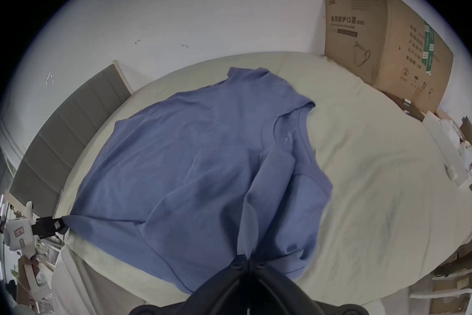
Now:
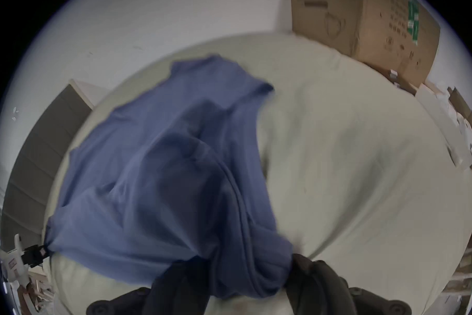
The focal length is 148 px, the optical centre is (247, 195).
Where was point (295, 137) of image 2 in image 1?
[328, 139]
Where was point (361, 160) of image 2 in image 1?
[367, 157]
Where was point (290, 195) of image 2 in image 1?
[326, 166]
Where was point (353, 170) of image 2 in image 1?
[361, 161]
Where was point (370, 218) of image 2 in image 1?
[371, 186]
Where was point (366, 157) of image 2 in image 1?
[370, 156]
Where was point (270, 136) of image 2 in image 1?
[313, 136]
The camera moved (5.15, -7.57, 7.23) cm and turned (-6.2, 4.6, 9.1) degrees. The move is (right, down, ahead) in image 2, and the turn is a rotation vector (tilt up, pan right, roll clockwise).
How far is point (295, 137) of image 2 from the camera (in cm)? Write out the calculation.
In image 1: (328, 139)
Lens distortion: too large to triangulate
Estimated depth: about 13.3 cm
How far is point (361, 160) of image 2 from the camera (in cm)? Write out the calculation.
In image 1: (367, 157)
Lens distortion: too large to triangulate
Estimated depth: about 11.6 cm
